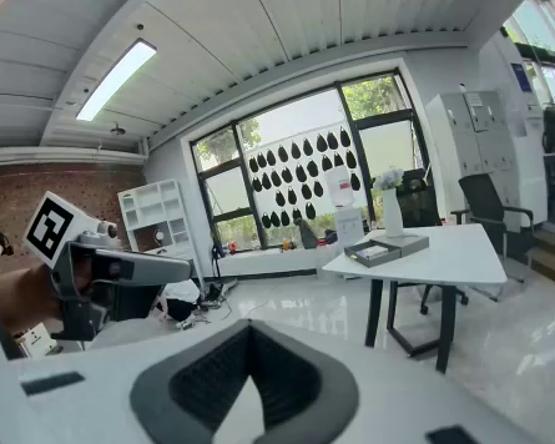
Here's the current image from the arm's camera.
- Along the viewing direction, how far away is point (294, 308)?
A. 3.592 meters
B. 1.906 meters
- B.
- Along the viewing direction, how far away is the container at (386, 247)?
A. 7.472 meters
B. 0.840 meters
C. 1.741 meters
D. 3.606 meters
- B.
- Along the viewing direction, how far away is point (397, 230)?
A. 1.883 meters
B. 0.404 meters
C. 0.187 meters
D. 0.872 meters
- D.
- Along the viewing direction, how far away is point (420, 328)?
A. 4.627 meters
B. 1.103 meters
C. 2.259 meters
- B.
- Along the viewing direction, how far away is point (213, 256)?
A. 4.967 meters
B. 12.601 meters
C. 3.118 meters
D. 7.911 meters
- C.
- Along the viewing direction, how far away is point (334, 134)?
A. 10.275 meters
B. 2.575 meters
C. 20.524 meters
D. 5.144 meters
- B.
